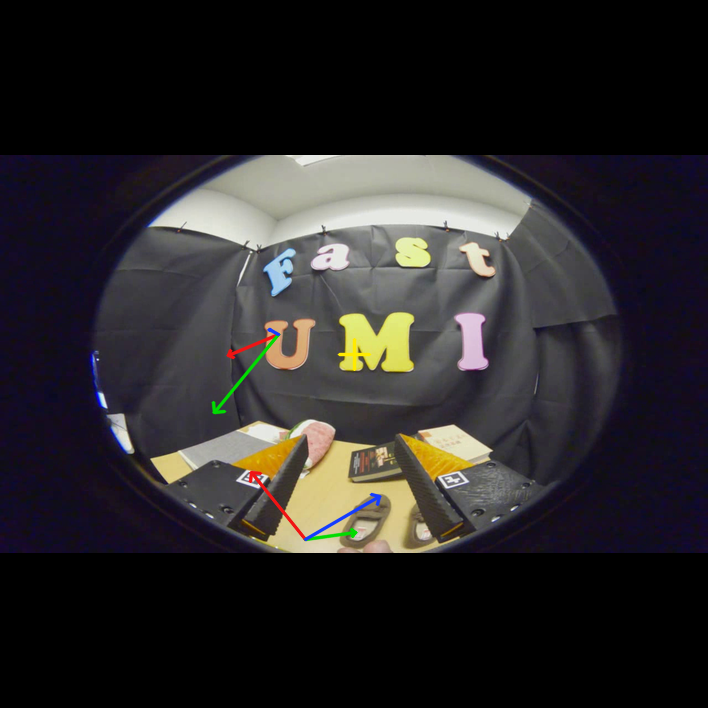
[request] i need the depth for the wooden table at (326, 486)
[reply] 40.0 centimetres.
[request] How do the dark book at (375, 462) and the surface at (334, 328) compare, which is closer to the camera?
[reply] The dark book at (375, 462).
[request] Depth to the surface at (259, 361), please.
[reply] 96.8 centimetres.
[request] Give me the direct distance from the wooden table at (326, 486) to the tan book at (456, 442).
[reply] 44.6 centimetres.
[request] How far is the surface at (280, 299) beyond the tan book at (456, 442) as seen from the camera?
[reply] 53.5 centimetres.
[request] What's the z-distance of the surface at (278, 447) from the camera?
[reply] 11.2 centimetres.
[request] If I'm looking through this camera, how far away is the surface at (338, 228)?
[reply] 88.8 centimetres.
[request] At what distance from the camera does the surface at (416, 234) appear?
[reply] 78.3 centimetres.
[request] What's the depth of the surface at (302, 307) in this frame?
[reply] 94.4 centimetres.
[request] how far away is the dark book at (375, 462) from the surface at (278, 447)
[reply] 48.7 centimetres.
